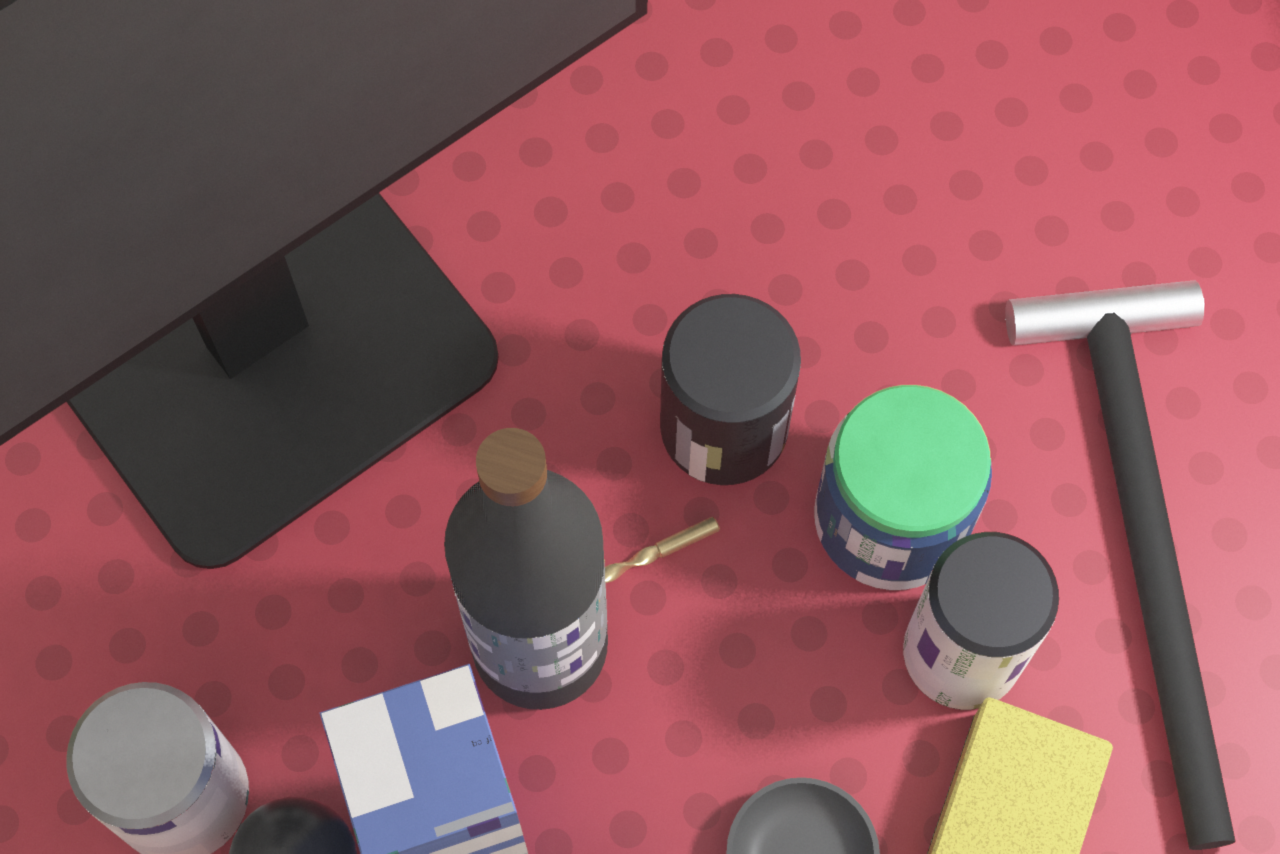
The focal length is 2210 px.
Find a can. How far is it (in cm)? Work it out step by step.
Pixel: (728, 388)
Edge pixels: (661, 387), (795, 391)
Apparent size = √((795 − 661)² + (391 − 387)²) = 134 px
Real size ≈ 7.1 cm
Depth = focal length × real size / apparent size = 2210 × 7.1 / 134 = 117.1 cm
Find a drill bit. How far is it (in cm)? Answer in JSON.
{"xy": [664, 547], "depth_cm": 123.8}
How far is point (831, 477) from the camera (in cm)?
117.1
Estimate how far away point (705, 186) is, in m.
1.33
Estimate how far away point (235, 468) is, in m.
1.25
